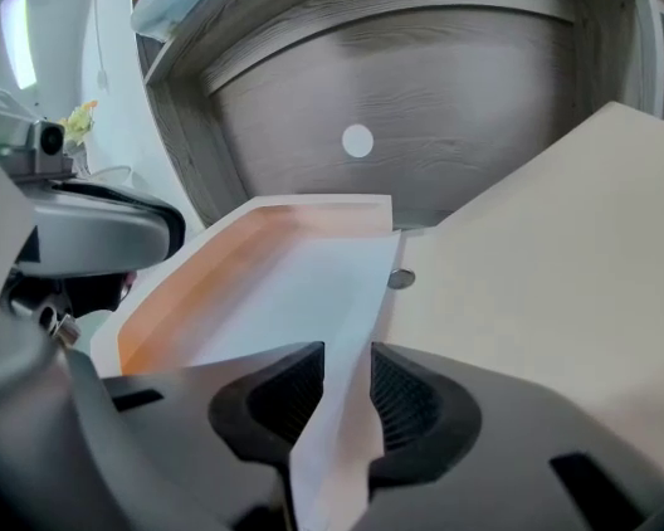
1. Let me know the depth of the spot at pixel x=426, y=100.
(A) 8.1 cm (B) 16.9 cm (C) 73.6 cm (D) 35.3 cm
B
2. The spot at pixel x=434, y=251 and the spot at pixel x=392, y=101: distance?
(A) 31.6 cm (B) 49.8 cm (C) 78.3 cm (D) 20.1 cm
D
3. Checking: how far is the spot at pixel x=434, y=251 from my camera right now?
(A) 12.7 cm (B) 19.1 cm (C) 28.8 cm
B
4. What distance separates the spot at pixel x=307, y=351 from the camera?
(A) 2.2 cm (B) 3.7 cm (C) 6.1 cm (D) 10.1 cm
D
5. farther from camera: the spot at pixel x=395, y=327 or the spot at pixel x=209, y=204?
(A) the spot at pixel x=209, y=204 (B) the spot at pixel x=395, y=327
A
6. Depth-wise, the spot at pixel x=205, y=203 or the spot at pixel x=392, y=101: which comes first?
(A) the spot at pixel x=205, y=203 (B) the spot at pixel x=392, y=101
B
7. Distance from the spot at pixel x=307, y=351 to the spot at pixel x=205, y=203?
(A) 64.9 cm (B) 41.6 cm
B
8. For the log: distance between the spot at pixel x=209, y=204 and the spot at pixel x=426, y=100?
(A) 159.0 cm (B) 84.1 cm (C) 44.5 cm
C
